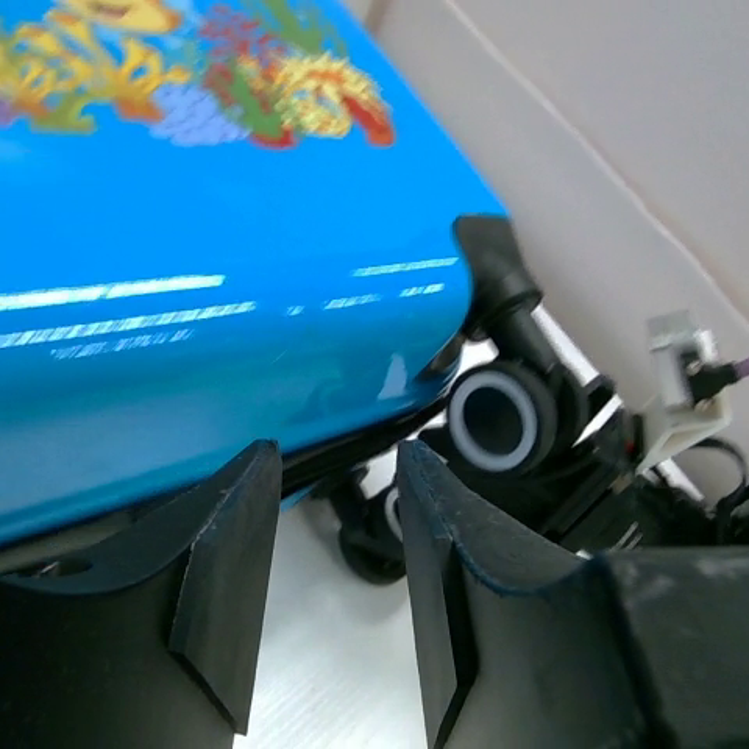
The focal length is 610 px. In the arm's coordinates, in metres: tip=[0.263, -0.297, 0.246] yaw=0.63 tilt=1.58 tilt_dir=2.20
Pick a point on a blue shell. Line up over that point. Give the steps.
Blue shell: at (138, 234)
Where the gripper would land: (303, 486)
Error right in the picture ≈ -0.060 m
Error up in the picture ≈ 0.067 m
Picture right, in the arm's axes = (cos(yaw), sin(yaw)) = (cos(0.63), sin(0.63)) = (0.808, 0.589)
Picture up, in the arm's axes = (-sin(yaw), cos(yaw)) = (-0.589, 0.808)
Move = error right × picture right + error up × picture up = -0.060 × (0.808, 0.589) + 0.067 × (-0.589, 0.808) = (-0.088, 0.019) m
Goal = tip + move = (0.263, -0.297) + (-0.088, 0.019) = (0.175, -0.278) m
Length of the move = √((-0.088)² + 0.019²) = 0.090 m
Already lined up (within 0.02 m)? 0.090 ≥ 0.02, so no
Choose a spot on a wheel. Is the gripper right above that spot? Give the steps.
Wheel: at (500, 418)
Where the gripper would land: (303, 486)
Error right in the picture ≈ 0.107 m
Error up in the picture ≈ 0.080 m
Picture right, in the arm's axes = (cos(yaw), sin(yaw)) = (cos(0.63), sin(0.63)) = (0.808, 0.589)
Picture up, in the arm's axes = (-sin(yaw), cos(yaw)) = (-0.589, 0.808)
Move = error right × picture right + error up × picture up = 0.107 × (0.808, 0.589) + 0.080 × (-0.589, 0.808) = (0.039, 0.128) m
Goal = tip + move = (0.263, -0.297) + (0.039, 0.128) = (0.302, -0.169) m
Length of the move = √(0.039² + 0.128²) = 0.134 m
Lined up (within 0.02 m)? 0.134 ≥ 0.02, so no
